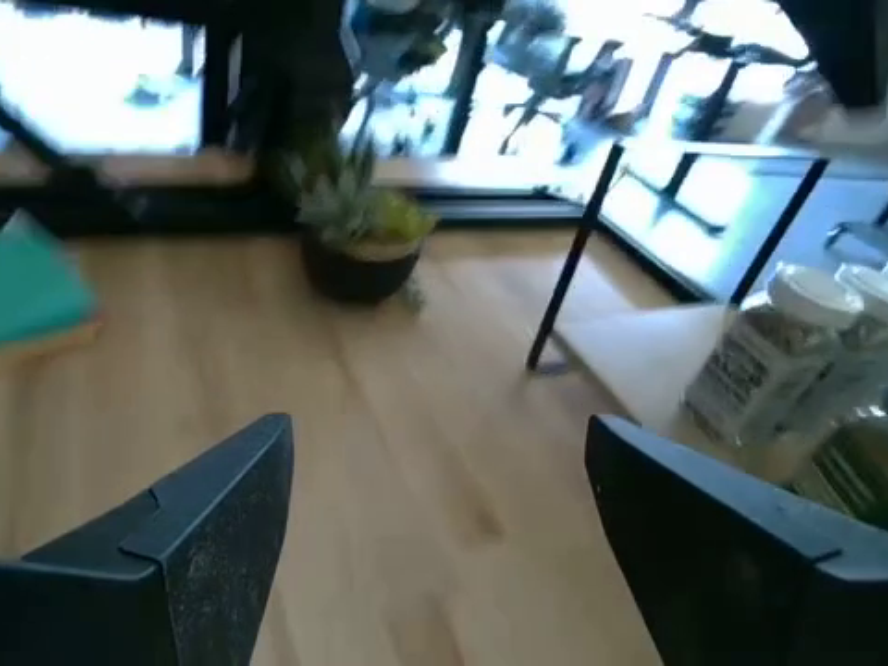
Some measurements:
### Quick one: tapping the white lid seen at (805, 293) to move it farther from the potted plant. right or left side, as seen in the image?
left

### If your gaze crosses the photo side to side and lands on the jar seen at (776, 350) later than the potted plant, which edge is it heading toward, right or left?
right

### Scanning the photo from top to bottom, do you reach the jar before the potted plant?
no

